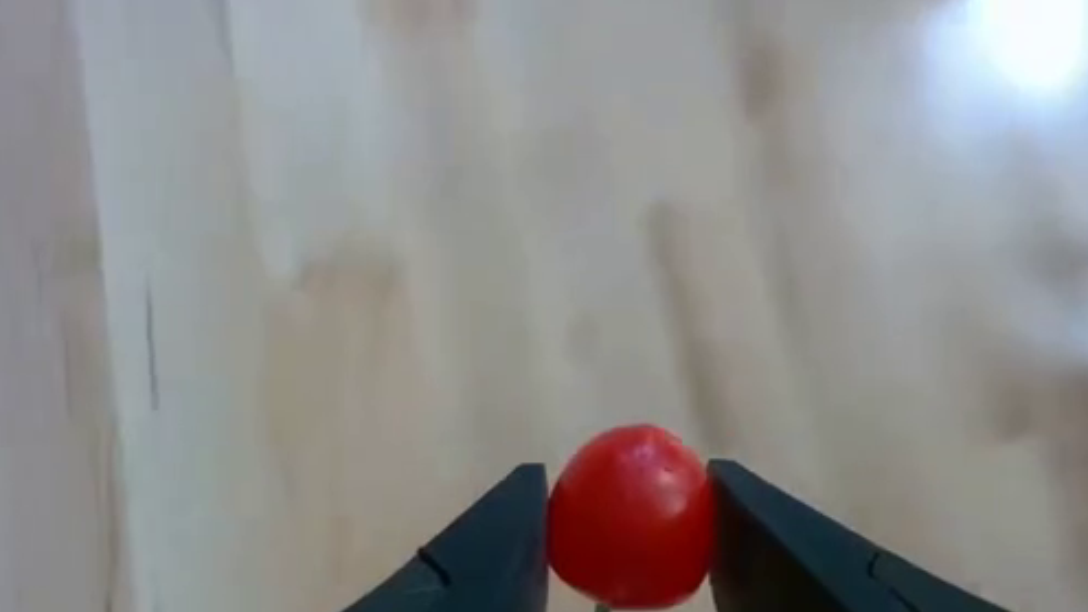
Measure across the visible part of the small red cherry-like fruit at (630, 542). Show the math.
Real size ~ 2.5 cm
Edge pixels: (630, 426), (630, 608)
Apparent size = 608 - 426 = 182 px
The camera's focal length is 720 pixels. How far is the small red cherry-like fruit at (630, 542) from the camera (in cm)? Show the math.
Depth = focal length * real size / apparent size = 720 * 2.5 / 182 = 9.9 cm
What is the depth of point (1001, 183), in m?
0.286
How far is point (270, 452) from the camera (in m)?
0.214
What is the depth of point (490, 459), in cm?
22.6
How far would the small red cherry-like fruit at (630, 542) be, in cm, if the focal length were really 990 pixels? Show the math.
Depth = focal length * real size / apparent size = 990 * 2.5 / 182 = 13.6 cm
